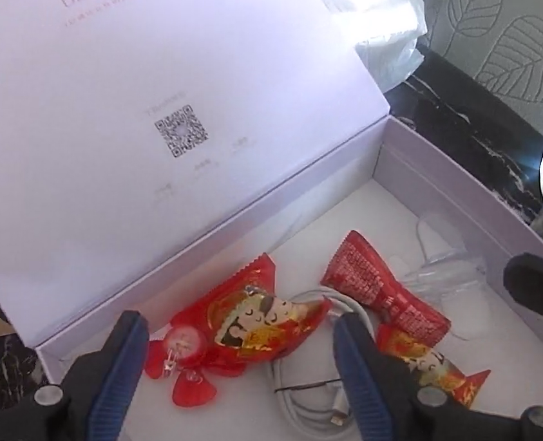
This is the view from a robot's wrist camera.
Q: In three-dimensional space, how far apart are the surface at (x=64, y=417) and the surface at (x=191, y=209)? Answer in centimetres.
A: 11.5
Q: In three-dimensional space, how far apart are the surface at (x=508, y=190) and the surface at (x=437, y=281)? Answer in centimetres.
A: 11.5
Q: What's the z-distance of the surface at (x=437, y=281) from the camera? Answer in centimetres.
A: 20.3
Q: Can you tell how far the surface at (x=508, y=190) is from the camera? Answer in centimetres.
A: 25.7
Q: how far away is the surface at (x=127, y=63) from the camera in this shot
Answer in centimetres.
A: 16.4
